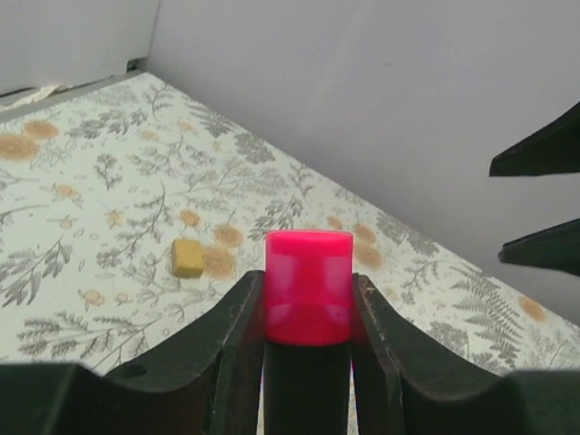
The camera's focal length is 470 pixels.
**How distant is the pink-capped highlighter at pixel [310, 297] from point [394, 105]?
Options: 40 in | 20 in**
20 in

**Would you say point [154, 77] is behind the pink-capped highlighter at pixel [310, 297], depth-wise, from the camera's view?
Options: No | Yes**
Yes

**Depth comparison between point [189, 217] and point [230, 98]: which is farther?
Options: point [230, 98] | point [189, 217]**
point [230, 98]

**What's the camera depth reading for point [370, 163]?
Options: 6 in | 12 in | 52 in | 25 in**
25 in

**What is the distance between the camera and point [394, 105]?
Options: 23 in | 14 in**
23 in

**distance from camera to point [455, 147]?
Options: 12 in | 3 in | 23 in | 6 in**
23 in

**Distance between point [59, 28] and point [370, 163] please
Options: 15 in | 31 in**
15 in

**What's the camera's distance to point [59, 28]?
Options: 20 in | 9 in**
20 in

